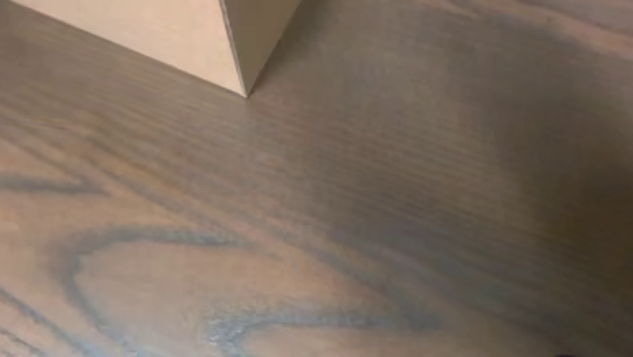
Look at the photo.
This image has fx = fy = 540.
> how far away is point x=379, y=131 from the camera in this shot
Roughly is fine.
Around 31 centimeters.
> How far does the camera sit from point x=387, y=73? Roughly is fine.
Around 32 centimeters.
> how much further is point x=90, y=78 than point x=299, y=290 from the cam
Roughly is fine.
Around 4 centimeters.
